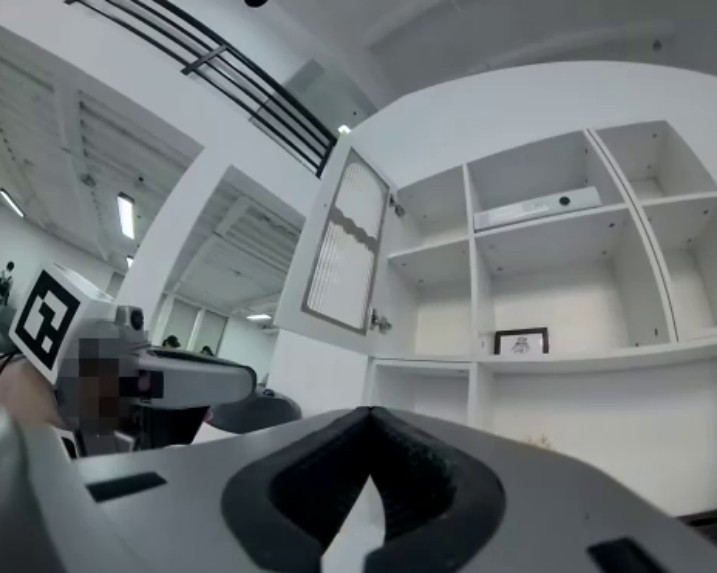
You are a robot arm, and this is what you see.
Between pixel column 274, row 399 and pixel column 414, row 172, the one lying at greater depth is pixel column 414, row 172.
Of pixel column 295, row 142 and pixel column 540, row 371, the camera is closer to pixel column 540, row 371.
Measured from the camera, pixel column 371, row 212 is 71.0 cm away.
Pixel column 356, row 377 lies at roughly 94.4 cm from the camera.
The distance of pixel column 540, row 371 from pixel column 371, row 212 is about 64.8 cm.
